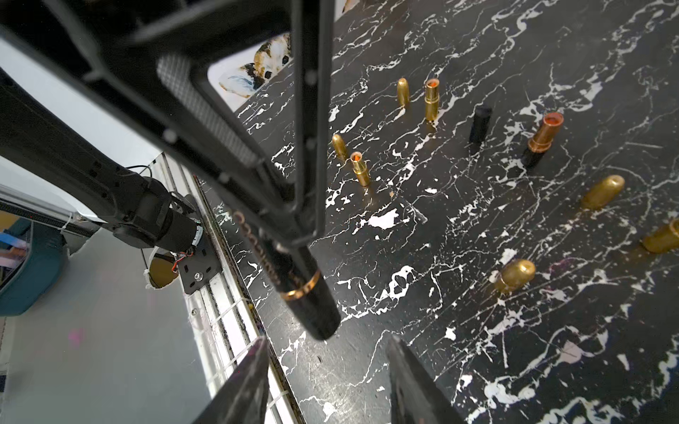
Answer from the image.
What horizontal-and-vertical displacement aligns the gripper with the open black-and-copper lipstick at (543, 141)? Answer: 9.2 in right / 1.5 in up.
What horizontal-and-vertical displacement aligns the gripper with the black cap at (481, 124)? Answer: 7.7 in right / 1.9 in up.
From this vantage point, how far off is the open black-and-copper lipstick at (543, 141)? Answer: 10.3 in.
